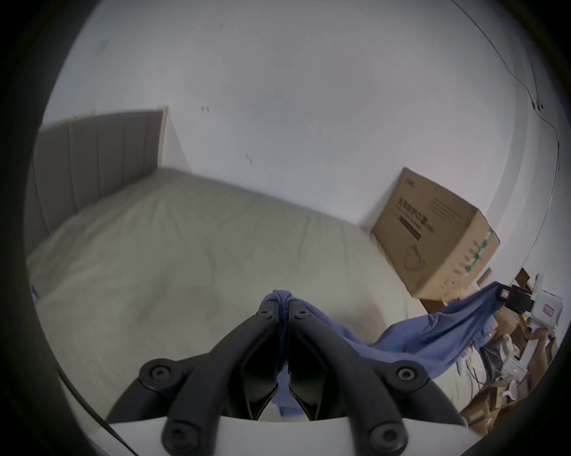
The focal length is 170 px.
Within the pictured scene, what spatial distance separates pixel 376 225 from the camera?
1122 mm

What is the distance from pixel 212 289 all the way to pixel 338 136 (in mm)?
943

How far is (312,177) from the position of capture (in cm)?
98.9

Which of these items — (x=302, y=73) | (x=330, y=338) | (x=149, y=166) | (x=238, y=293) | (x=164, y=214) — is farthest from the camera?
(x=149, y=166)

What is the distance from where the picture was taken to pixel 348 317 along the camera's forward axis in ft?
1.506

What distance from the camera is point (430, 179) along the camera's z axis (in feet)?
3.062

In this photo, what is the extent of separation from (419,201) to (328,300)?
75.7cm

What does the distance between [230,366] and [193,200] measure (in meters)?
0.791

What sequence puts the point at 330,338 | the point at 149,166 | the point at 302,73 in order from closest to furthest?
the point at 330,338, the point at 302,73, the point at 149,166

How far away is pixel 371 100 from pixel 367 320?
1072 mm

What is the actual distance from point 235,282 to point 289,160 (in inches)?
29.21

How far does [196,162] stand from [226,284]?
0.842 m

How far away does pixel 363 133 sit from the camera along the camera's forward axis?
0.836 meters

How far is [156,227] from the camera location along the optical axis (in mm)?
494

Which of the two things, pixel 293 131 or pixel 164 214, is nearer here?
pixel 164 214

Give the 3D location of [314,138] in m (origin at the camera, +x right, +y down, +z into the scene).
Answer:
(0.159, -0.493, 0.874)

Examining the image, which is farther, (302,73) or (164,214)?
(302,73)

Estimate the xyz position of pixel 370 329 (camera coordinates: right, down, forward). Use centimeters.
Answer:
(26.1, 31.6, 43.8)

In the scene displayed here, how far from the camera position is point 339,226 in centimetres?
100.3

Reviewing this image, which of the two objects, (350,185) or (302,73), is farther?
(350,185)

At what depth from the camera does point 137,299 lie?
288mm

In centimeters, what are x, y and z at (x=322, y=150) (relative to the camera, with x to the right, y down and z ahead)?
(20.9, -43.8, 90.5)

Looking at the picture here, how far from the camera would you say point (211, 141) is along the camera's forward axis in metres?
0.873
